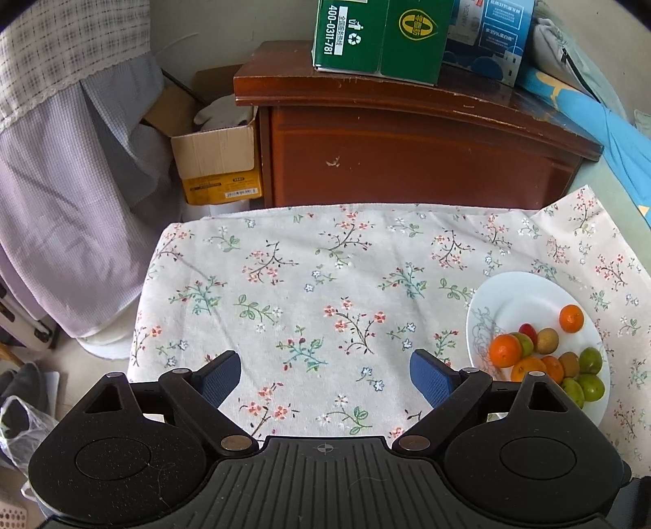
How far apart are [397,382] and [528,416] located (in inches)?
7.05

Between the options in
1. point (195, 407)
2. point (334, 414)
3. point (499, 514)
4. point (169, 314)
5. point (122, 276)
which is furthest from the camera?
point (122, 276)

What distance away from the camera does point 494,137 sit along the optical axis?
0.282 metres

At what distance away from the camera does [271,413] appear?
21.2 centimetres

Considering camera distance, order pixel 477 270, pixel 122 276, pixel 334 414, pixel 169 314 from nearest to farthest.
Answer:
pixel 334 414, pixel 169 314, pixel 477 270, pixel 122 276

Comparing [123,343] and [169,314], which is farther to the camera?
[123,343]

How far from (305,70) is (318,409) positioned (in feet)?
0.951

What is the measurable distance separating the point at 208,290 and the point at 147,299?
0.215 ft

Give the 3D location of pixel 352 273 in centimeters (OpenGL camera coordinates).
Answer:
(2.6, 0.8, -30.1)

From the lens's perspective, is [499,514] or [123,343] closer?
[499,514]

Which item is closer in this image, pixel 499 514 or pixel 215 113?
pixel 499 514

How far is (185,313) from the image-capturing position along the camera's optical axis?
0.844 ft

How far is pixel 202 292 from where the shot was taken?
0.899 feet

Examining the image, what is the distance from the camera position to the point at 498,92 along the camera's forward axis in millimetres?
294

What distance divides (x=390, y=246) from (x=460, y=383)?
241mm

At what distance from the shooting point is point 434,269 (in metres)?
0.312

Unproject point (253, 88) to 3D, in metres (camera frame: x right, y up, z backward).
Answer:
(-0.063, 0.167, -0.219)

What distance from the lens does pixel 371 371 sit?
23.9 cm

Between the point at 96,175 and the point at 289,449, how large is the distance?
1.353 feet

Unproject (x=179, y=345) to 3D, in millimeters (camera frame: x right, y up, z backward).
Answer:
(-128, -55, -238)

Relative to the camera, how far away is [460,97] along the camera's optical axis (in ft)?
0.762

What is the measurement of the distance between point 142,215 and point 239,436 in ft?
1.486

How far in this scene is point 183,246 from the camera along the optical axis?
304mm
